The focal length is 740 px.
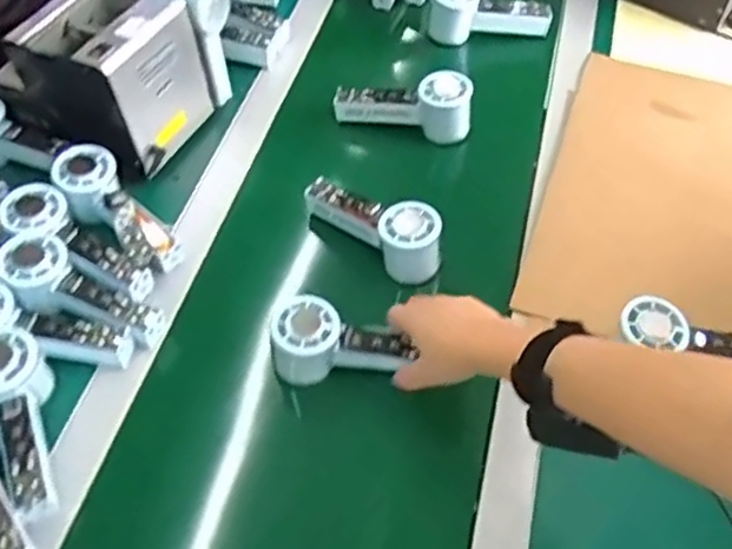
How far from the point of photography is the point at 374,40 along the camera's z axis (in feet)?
3.450

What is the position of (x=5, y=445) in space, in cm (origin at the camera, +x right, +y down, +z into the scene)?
(-27.5, 13.1, 57.5)

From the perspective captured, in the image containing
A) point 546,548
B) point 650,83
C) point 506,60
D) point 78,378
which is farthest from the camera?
point 506,60

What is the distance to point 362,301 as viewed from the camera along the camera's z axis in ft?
2.435

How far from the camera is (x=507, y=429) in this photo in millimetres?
605

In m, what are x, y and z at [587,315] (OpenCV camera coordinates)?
(0.206, 0.038, 0.677)

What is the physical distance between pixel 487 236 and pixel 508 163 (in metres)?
0.103

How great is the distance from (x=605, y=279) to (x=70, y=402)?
1.602 feet

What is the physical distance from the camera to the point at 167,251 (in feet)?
2.299

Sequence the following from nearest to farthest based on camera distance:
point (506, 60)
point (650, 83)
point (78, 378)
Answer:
1. point (78, 378)
2. point (650, 83)
3. point (506, 60)

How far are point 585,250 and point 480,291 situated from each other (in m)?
0.334

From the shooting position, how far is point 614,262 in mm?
677

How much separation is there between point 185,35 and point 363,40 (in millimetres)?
362

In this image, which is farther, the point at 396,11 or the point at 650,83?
the point at 396,11

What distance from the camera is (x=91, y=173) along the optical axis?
0.716m

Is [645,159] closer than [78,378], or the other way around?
[78,378]

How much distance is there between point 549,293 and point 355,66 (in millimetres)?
522

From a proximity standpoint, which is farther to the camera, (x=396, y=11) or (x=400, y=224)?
(x=396, y=11)

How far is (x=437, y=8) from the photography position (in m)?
0.888

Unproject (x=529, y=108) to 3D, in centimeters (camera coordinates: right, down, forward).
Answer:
(21.7, -21.9, 97.0)

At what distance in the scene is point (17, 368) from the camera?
0.591 metres

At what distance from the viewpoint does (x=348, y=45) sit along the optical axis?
1028mm

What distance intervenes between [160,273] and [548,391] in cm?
39.6
